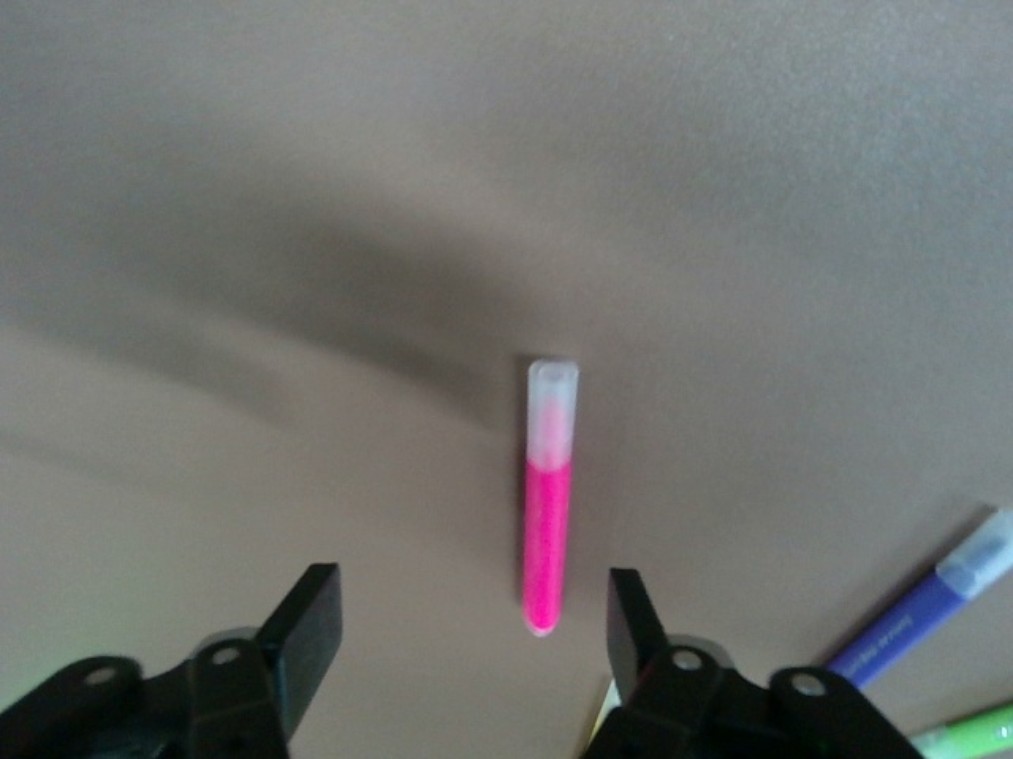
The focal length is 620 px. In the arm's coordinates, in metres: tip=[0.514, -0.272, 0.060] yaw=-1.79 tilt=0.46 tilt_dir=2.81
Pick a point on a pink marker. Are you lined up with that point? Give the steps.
Pink marker: pixel (548, 503)
Going straight down, the gripper lands at: (491, 463)
Offset right in the picture ≈ 0.021 m
Offset up in the picture ≈ -0.014 m
Picture right, in the arm's axes = (cos(yaw), sin(yaw)) = (cos(-1.79), sin(-1.79)) = (-0.217, -0.976)
Picture up, in the arm's axes = (-sin(yaw), cos(yaw)) = (0.976, -0.217)
Move = offset right × picture right + offset up × picture up = 0.021 × (-0.217, -0.976) + (-0.014) × (0.976, -0.217) = (-0.018, -0.017) m
New position = tip + move = (0.514, -0.272) + (-0.018, -0.017) = (0.496, -0.289) m
Length of the move = √((-0.018)² + (-0.017)²) = 0.025 m
Lined up (within 0.02 m)? 0.025 ≥ 0.02, so no
